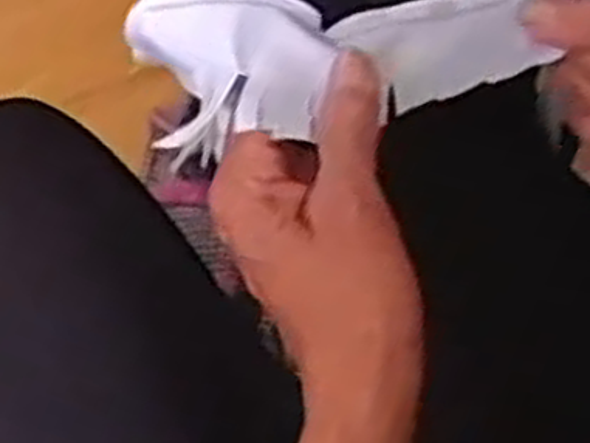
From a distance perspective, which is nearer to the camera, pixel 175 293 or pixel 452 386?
pixel 175 293

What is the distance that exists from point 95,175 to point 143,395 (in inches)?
4.42

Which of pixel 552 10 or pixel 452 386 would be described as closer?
pixel 552 10

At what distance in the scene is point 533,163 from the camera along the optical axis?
71.5cm

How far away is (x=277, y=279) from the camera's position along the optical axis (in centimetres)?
41.4

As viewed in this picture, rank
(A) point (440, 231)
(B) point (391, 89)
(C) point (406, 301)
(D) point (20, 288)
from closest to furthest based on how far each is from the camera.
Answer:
(C) point (406, 301) → (B) point (391, 89) → (D) point (20, 288) → (A) point (440, 231)

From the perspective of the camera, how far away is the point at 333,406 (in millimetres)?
406

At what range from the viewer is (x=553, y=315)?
0.80 meters

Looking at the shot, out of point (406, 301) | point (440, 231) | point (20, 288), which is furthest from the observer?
point (440, 231)

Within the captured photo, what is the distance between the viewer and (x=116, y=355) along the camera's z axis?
1.911 ft

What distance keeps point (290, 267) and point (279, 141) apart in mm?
47

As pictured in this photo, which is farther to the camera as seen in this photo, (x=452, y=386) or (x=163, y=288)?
(x=452, y=386)

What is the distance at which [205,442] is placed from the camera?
0.60 m

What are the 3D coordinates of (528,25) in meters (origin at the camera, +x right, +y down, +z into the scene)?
(0.091, -0.077, 0.477)

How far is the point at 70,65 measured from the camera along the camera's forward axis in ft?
3.11

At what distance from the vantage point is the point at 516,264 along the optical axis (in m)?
0.77

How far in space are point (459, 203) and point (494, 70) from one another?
262mm

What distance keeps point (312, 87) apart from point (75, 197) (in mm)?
162

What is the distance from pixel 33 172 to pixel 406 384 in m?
0.23

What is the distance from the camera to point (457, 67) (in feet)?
1.54

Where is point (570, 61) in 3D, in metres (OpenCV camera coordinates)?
(0.110, -0.064, 0.489)

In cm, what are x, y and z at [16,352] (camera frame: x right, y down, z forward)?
(-13.4, 6.3, 57.4)

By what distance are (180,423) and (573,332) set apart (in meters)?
0.32
